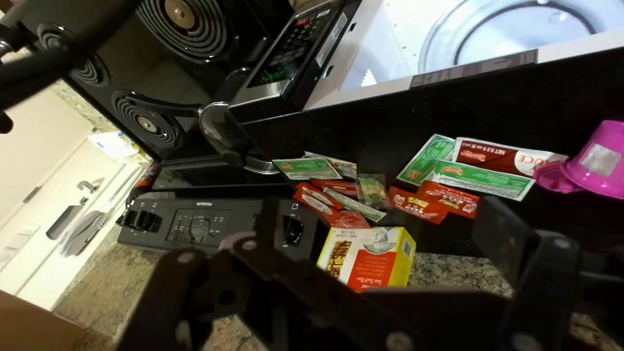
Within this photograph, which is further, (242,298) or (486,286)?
(486,286)

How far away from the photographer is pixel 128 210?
118.8cm

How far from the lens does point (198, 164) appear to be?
3.619ft

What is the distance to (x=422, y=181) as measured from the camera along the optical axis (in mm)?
426

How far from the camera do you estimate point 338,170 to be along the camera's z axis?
0.47m

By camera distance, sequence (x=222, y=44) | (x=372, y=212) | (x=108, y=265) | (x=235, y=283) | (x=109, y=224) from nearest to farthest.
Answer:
(x=235, y=283), (x=372, y=212), (x=222, y=44), (x=108, y=265), (x=109, y=224)

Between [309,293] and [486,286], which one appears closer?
[309,293]

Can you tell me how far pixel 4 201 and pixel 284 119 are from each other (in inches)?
98.84

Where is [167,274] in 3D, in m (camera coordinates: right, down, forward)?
(-0.040, 0.027, 0.099)

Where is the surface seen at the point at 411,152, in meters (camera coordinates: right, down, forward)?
(0.107, -0.026, 0.394)

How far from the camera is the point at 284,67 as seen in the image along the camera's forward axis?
461 mm

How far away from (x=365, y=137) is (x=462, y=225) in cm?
18.5

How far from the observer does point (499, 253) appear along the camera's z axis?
141mm

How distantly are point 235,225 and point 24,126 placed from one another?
2161mm

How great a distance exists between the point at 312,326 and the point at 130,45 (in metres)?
0.89

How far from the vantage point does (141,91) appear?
94.0 centimetres

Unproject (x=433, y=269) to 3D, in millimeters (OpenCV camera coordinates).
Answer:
(205, 161, 618)

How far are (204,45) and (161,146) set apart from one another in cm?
56.2

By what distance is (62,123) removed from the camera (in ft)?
7.81

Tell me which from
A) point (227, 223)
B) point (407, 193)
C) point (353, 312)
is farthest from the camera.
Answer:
point (227, 223)

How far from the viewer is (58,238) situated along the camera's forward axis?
172.1 centimetres

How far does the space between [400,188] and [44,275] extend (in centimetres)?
170.3

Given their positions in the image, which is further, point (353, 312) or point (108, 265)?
point (108, 265)
